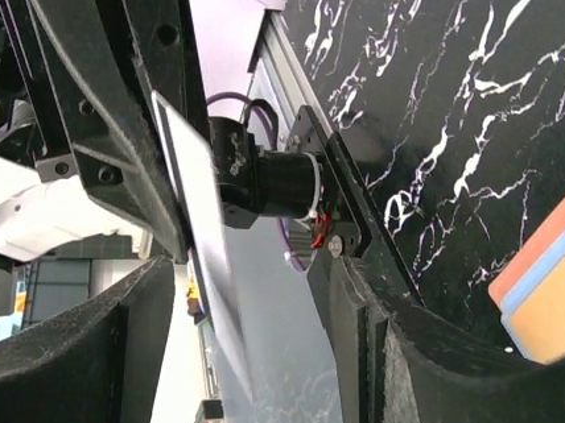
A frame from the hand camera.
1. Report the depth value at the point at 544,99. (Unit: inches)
around 10.1 inches
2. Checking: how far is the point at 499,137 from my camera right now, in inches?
around 11.2 inches
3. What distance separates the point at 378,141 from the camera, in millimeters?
around 406 millimeters
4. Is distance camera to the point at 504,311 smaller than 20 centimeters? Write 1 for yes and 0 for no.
0
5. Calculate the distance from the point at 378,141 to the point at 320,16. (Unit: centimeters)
around 19.5 centimeters
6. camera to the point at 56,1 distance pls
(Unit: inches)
around 7.0 inches
